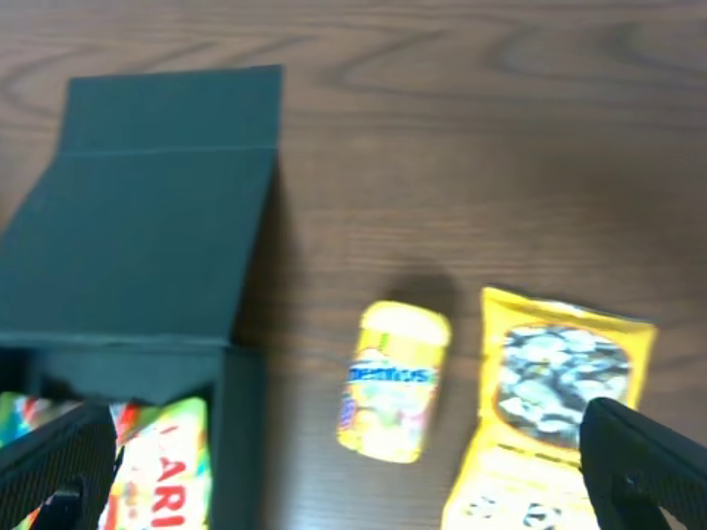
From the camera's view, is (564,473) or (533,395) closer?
(564,473)

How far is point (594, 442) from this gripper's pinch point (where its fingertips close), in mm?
49

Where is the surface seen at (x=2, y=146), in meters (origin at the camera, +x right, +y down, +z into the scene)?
(-0.317, -0.107, 0.418)

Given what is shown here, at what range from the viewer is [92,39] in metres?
0.435

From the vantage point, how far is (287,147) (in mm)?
390

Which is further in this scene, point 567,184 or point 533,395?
point 567,184

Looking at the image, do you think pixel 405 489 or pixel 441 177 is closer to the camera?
pixel 405 489

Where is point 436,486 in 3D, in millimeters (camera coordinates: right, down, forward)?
(56, 150, 324)

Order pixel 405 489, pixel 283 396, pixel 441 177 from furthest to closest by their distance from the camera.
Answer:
pixel 441 177 > pixel 283 396 > pixel 405 489

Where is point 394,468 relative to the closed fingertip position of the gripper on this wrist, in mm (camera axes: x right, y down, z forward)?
(30, 106, 234)

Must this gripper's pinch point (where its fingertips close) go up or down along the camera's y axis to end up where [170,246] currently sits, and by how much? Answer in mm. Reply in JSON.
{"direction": "up", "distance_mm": 47}

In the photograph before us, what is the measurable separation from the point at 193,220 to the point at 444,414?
22.4 centimetres

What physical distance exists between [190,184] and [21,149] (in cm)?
18.2

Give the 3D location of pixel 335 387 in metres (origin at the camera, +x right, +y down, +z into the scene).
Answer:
(-0.014, 0.088, 0.344)

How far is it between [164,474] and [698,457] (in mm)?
327

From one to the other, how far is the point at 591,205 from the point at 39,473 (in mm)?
370

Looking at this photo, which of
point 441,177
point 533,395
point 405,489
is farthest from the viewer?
point 441,177

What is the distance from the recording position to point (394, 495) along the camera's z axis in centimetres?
32.5

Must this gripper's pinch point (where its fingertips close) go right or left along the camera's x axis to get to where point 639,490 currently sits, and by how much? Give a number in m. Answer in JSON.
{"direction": "right", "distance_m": 0.051}

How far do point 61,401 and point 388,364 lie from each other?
0.251 meters

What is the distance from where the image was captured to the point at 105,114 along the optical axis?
41.3 cm

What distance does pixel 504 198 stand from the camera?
1.191ft

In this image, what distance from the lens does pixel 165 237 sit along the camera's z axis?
333 millimetres

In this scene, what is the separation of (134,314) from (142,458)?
107mm

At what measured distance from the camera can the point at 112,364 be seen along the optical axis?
359 millimetres

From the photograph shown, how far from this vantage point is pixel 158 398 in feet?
1.154

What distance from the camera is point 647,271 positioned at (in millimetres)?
342
